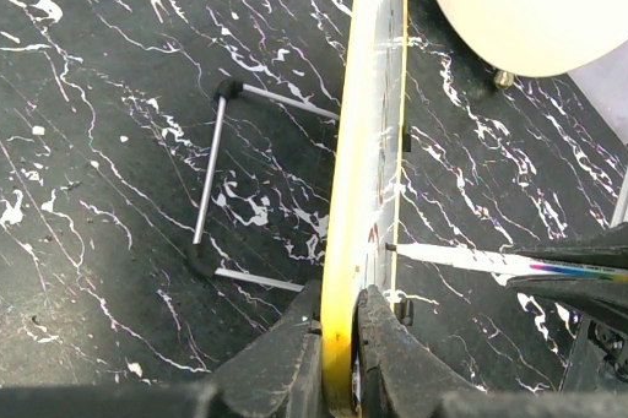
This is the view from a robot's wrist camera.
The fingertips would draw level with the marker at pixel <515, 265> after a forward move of 0.069 m.
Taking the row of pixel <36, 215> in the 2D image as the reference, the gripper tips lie below it.
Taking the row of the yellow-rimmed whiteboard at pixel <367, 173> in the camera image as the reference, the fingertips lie below it.
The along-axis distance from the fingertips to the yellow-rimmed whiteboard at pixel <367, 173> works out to 0.013 m.
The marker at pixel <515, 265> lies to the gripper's right.
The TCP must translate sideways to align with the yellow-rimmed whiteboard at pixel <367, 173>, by 0.007 m to the right.
